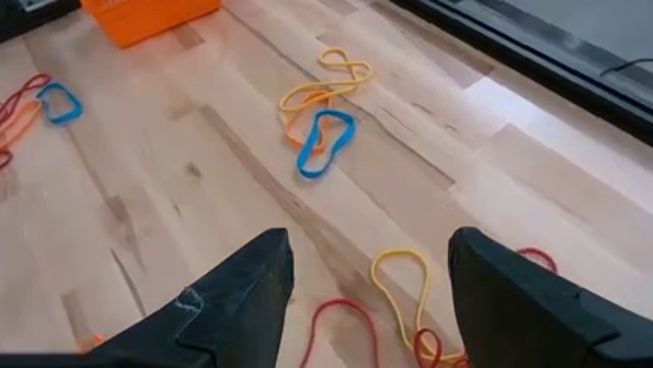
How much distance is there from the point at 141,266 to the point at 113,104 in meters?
0.20

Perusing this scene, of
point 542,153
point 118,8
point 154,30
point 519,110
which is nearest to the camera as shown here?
point 542,153

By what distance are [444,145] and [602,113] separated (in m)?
0.12

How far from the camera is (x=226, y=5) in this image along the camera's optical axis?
1.874 feet

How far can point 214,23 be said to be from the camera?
1.806 ft

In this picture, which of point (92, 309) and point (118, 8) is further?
point (118, 8)

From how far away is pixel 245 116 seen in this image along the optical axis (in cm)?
44.1

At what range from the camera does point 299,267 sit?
1.101ft

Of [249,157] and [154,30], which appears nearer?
[249,157]

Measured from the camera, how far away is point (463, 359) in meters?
0.28

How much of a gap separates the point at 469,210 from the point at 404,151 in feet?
0.24

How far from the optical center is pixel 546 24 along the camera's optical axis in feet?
5.82

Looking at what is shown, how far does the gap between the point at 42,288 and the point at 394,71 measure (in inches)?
13.20

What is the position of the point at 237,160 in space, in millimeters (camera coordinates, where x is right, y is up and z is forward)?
(-74, 20, 408)

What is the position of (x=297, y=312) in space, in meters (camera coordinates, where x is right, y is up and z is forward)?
(-0.018, -0.082, 0.314)

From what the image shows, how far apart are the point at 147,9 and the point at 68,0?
0.542 ft

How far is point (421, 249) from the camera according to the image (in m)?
0.33

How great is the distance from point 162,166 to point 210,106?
7.8cm

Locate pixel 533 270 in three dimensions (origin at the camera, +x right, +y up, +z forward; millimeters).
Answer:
(35, -15, 84)

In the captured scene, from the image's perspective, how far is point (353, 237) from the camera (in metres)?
0.34

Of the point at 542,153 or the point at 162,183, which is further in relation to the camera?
the point at 162,183

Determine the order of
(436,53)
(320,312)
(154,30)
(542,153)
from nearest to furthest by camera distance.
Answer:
(320,312) → (542,153) → (436,53) → (154,30)

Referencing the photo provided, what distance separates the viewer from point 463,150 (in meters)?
0.38
